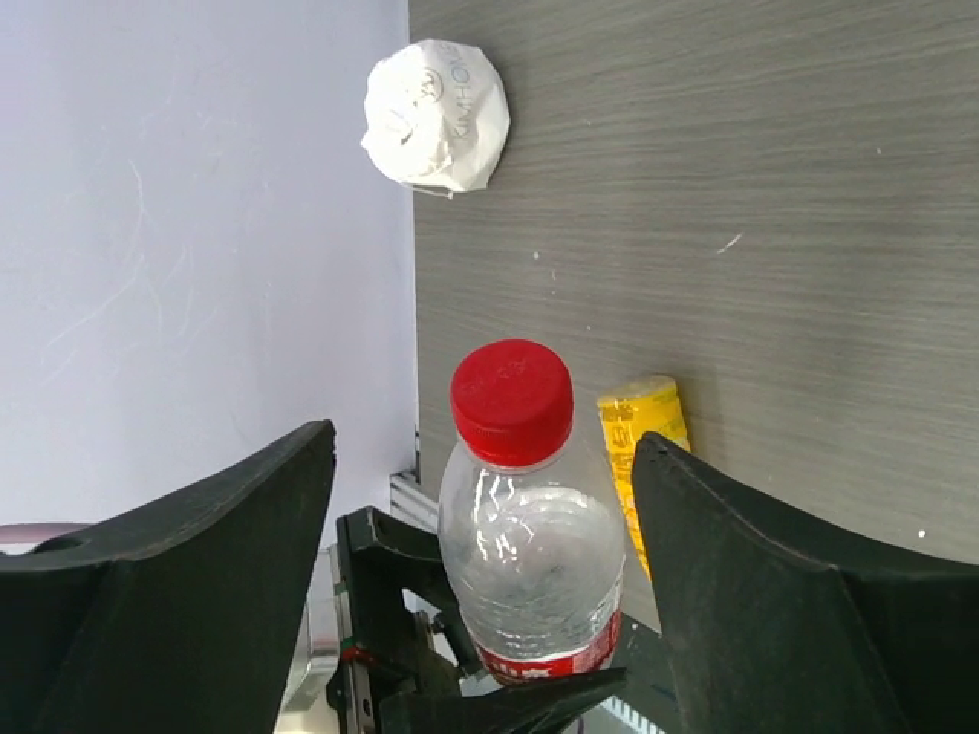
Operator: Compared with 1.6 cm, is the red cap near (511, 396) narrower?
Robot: No.
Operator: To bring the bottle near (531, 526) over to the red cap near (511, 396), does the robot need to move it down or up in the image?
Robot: Up.
